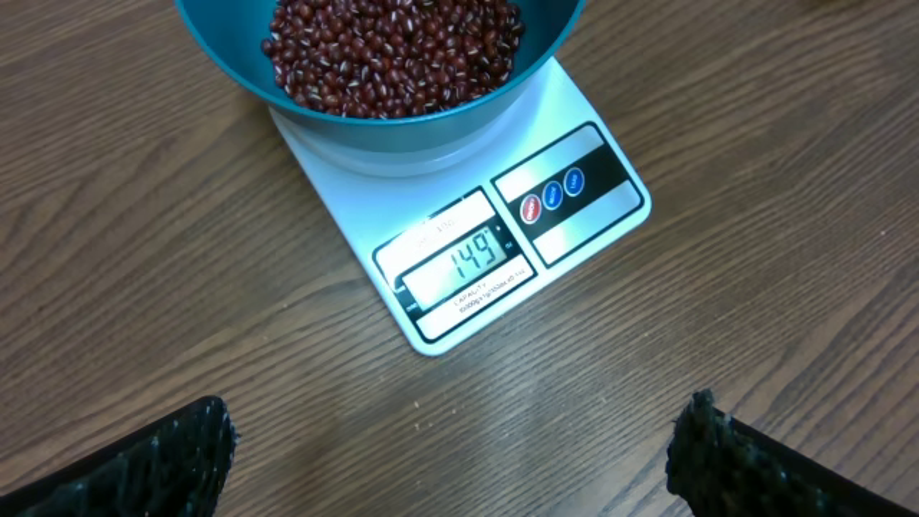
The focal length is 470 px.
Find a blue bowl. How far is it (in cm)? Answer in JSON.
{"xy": [227, 22], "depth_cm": 20.1}
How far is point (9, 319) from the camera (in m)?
0.243
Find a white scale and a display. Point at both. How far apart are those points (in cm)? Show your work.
White scale: at (474, 216), depth ≈ 24.4 cm
Display: at (474, 256), depth ≈ 24.2 cm
Offset in the image plane ≈ 2.1 cm
Depth offset = 24.4 - 24.2 = 0.2 cm
Straight-line distance = √(offset in the image plane² + depth offset²) = √(2.1² + 0.2²) = 2.1 cm
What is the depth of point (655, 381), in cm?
24.8
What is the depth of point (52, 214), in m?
0.256
